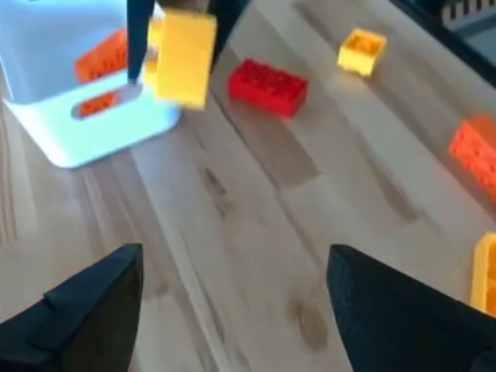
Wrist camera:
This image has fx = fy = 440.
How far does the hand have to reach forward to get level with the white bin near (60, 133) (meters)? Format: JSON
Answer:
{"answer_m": 0.231}
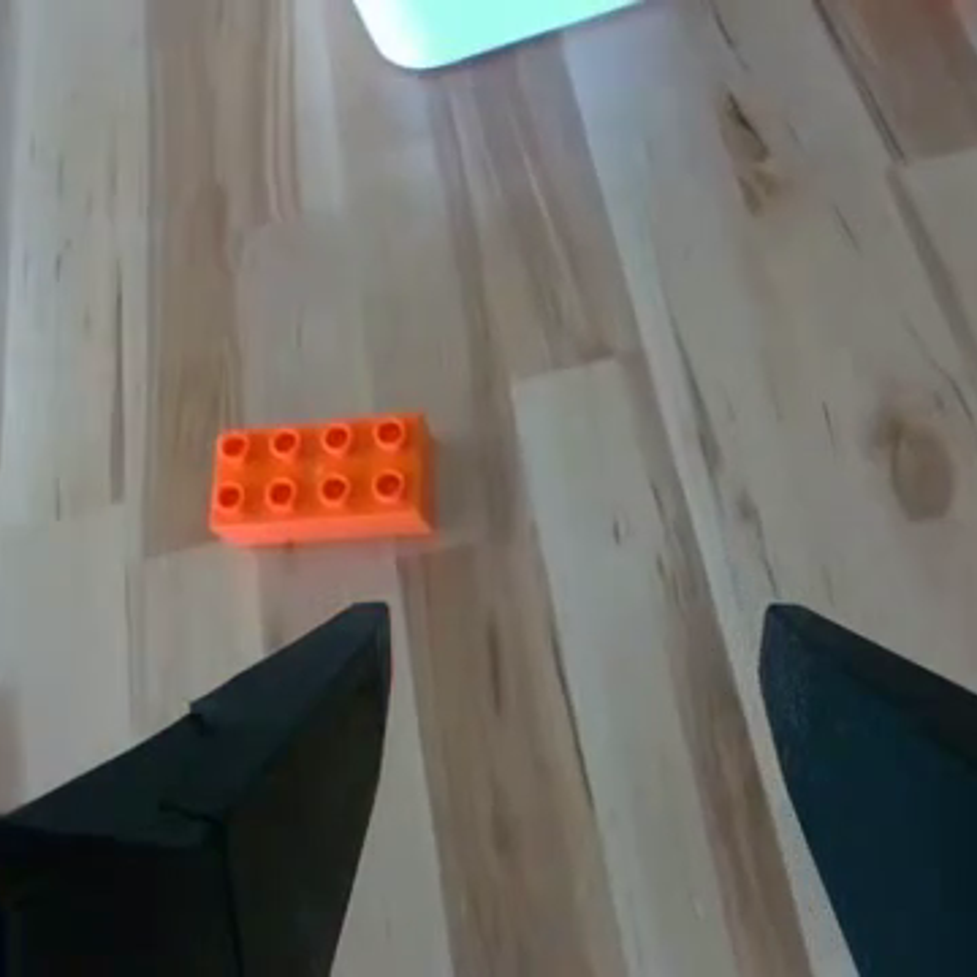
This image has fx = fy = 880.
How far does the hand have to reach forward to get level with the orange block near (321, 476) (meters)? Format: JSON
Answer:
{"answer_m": 0.148}
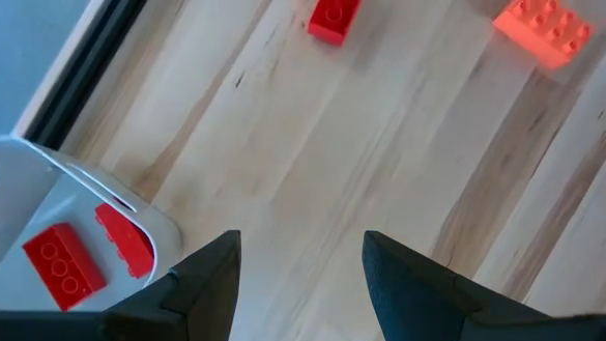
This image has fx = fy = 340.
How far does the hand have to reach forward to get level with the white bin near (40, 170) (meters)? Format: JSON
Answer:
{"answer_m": 0.155}
